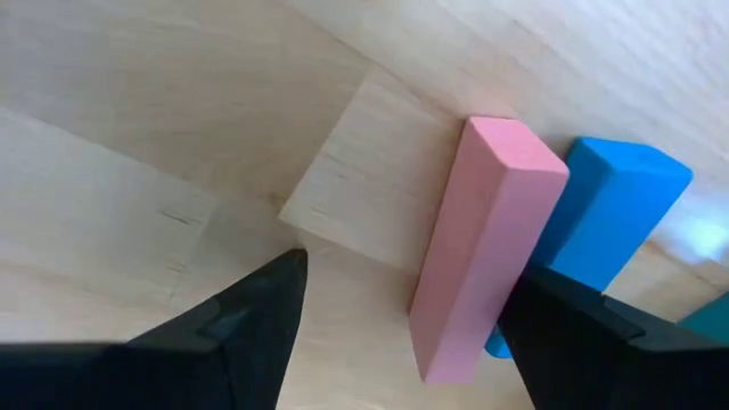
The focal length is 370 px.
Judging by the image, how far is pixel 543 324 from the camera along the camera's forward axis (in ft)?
0.27

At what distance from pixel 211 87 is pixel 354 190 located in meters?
0.04

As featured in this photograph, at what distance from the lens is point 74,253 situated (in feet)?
0.32

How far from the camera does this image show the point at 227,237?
0.10 m

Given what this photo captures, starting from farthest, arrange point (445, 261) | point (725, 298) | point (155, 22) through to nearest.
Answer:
point (725, 298) > point (445, 261) > point (155, 22)

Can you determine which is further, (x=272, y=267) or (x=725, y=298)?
(x=725, y=298)

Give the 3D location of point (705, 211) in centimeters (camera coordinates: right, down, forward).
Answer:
(10.5, 0.2, 11.2)

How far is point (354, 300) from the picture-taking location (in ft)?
0.39

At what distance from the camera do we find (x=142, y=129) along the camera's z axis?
0.08m

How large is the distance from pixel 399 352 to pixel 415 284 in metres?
0.04

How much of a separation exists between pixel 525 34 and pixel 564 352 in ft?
0.22

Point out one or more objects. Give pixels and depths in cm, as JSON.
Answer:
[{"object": "blue block", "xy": [604, 216], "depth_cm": 9.1}, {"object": "pink block", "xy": [484, 245], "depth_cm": 8.1}]

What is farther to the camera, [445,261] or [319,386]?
[319,386]

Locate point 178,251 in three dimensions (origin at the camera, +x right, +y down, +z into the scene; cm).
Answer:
(-5.1, 1.3, 10.1)

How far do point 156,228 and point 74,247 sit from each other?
0.02m

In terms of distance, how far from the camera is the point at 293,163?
0.291 ft

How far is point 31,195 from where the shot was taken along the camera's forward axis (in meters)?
0.09

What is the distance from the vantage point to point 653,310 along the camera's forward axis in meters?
0.14
